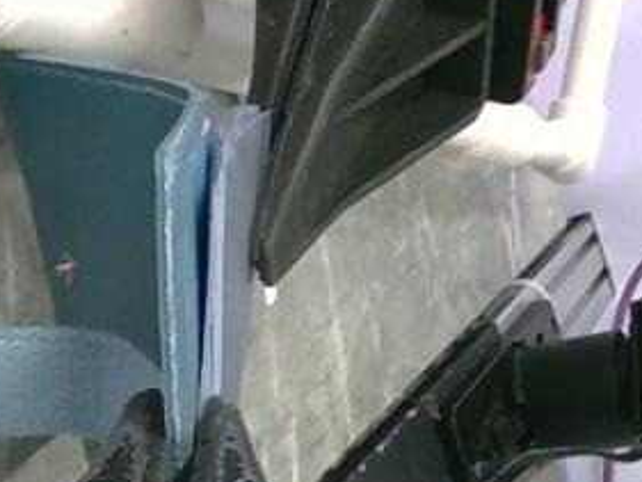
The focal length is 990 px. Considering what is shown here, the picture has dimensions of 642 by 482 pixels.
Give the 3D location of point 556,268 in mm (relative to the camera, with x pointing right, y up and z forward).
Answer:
(163, -20, 706)

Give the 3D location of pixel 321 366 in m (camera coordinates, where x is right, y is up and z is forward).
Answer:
(-0.001, -0.051, 0.398)

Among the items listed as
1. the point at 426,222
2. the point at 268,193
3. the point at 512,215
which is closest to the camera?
the point at 268,193

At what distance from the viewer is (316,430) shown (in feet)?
1.261

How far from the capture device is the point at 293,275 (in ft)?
1.297

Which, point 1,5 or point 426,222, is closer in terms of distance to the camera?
point 1,5

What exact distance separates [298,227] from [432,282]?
311 mm

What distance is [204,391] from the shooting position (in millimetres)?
140

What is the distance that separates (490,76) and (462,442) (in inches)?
10.52

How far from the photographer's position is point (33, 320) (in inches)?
10.58

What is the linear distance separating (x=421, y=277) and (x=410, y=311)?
0.097 ft

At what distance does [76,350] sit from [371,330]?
0.284 meters

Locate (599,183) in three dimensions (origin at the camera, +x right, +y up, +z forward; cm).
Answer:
(21.8, 4.4, 80.4)

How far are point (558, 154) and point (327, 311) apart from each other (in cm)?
21.5

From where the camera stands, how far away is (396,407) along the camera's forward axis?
46.3cm

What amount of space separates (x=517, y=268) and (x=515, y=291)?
2.2cm

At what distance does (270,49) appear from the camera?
0.679ft

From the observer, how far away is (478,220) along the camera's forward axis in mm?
596

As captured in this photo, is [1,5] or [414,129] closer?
[1,5]

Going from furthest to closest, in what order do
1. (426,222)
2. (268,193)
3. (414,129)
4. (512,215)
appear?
(512,215), (426,222), (414,129), (268,193)

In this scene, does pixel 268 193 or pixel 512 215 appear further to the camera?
pixel 512 215

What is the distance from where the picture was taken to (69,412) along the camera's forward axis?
6.50 inches

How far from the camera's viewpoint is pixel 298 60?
0.207m
